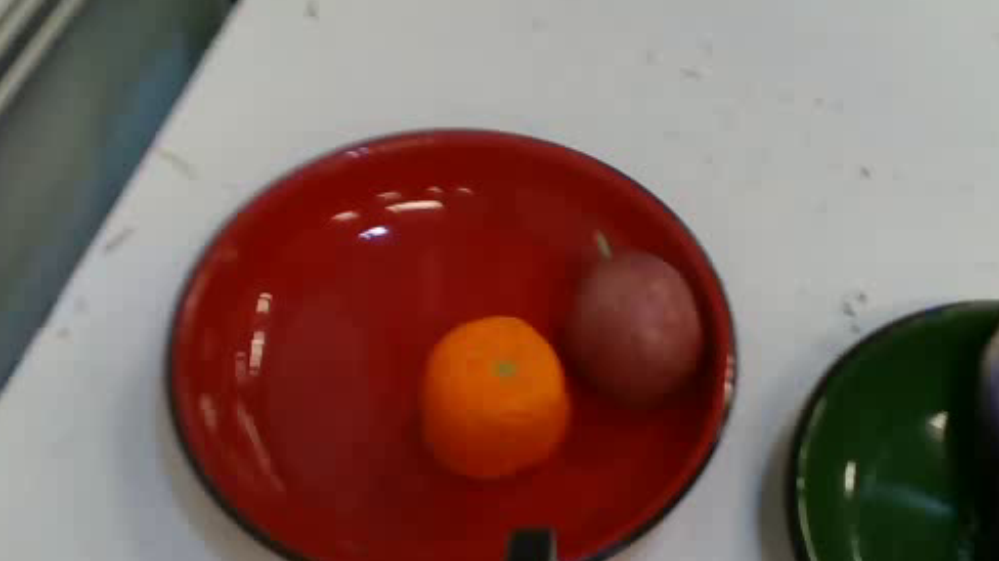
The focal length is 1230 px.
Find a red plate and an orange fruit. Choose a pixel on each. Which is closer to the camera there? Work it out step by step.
Red plate: pixel (293, 367), depth ≈ 56.1 cm
Orange fruit: pixel (492, 394), depth ≈ 50.3 cm
Comparison: 50.3 < 56.1
Closer to the camera: orange fruit
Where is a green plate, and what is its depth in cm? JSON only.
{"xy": [875, 490], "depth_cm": 55.0}
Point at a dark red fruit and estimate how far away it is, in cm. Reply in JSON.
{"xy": [637, 330], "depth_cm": 52.8}
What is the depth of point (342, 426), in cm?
54.9
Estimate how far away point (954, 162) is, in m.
0.68
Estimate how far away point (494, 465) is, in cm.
52.0
